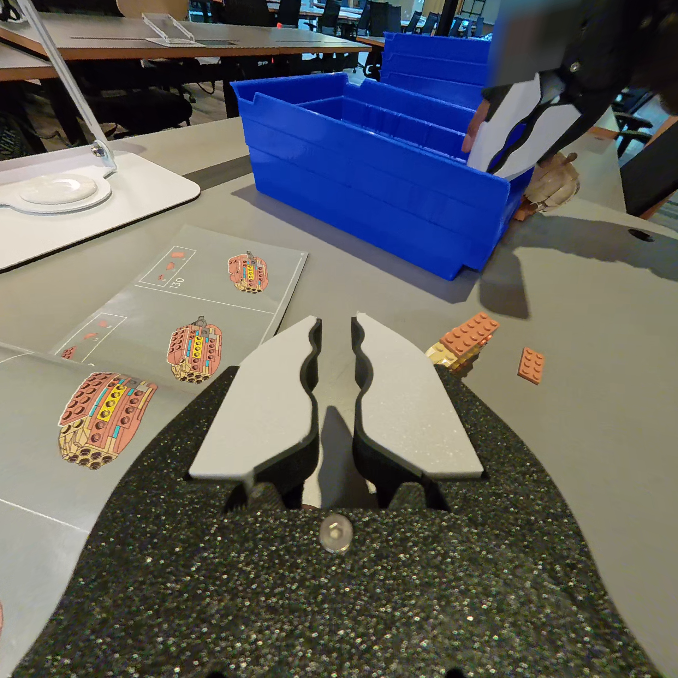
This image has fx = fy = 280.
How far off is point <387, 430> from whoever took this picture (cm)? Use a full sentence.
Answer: In this image, the depth of point <387, 430> is roughly 7.3cm.
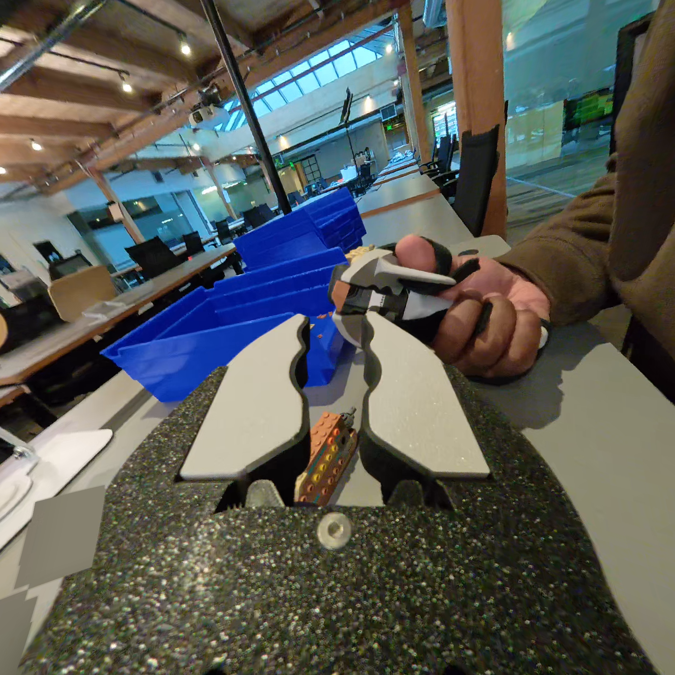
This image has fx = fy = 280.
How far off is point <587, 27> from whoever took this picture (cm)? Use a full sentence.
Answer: In this image, the depth of point <587, 27> is roughly 344.8cm.
